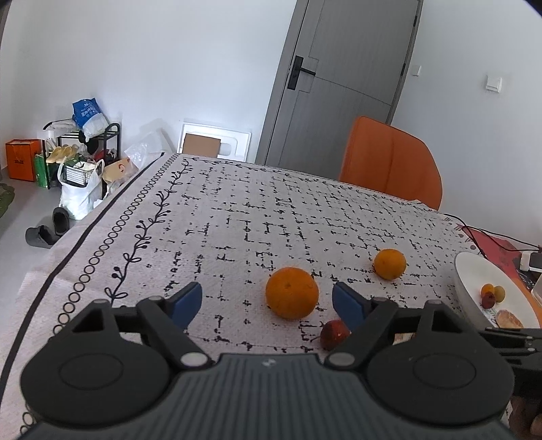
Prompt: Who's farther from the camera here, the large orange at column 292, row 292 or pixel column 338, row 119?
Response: It's pixel column 338, row 119.

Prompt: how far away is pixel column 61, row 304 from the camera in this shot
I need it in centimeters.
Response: Looks like 13.7cm.

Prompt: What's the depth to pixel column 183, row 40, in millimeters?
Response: That's 1196mm.

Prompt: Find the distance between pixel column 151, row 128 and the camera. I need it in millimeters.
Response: Looks like 1493mm.

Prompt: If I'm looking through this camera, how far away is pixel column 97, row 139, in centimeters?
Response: Approximately 131.8cm.

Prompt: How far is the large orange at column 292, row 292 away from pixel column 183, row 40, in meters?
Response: Somewhere around 1.677m.

